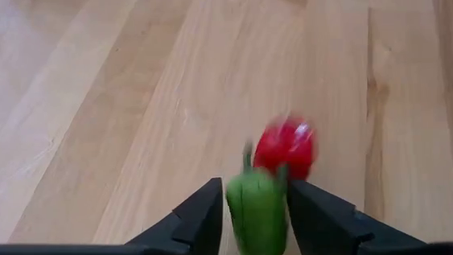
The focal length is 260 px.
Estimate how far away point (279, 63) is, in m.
0.182
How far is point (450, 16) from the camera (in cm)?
19.3
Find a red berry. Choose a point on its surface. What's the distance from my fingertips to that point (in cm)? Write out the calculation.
Where the fingertips would meet: pixel (253, 193), depth ≈ 11.0 cm
Red berry: pixel (285, 146), depth ≈ 11.3 cm
Forward = object depth - fingertip depth = 11.3 - 11.0 = 0.3 cm
Right of the fingertips ≈ 1.4 cm
Down from the fingertips ≈ -1.9 cm
Total distance = √(forward² + right² + down²) = √(0.3² + 1.4² + (-1.9)²) = 2.4 cm
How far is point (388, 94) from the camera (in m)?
0.166
